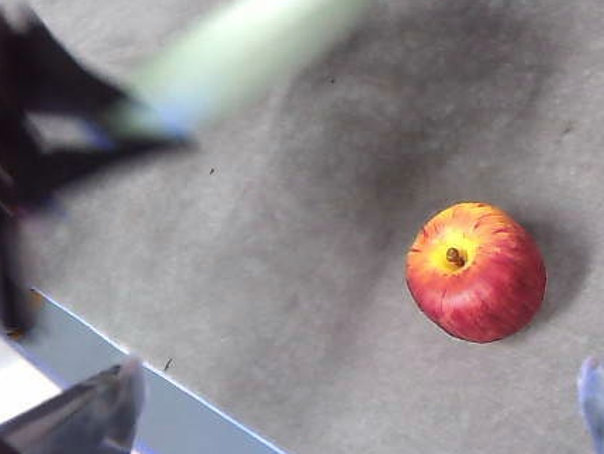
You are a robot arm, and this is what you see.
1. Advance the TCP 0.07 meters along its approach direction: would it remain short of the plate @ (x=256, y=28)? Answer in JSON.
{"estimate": true}
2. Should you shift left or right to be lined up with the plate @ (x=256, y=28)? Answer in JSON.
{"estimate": "left"}
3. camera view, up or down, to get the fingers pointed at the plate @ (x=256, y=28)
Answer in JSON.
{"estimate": "up"}
